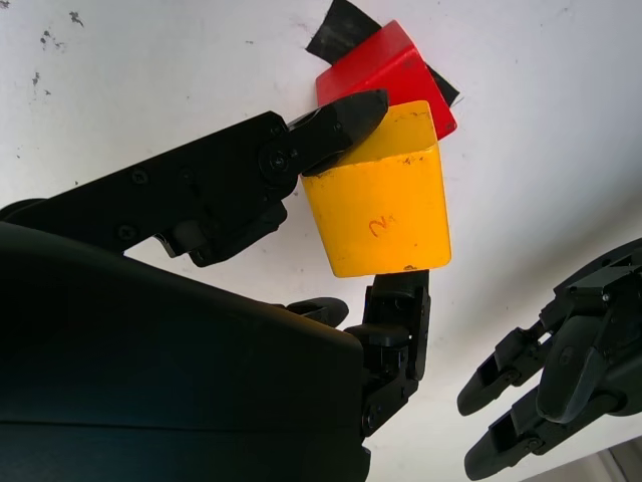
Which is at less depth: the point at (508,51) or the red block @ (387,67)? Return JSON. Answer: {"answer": "red block @ (387,67)"}
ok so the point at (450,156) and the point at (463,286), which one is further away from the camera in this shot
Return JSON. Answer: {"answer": "point at (463,286)"}
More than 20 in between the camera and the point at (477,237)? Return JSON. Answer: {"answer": false}
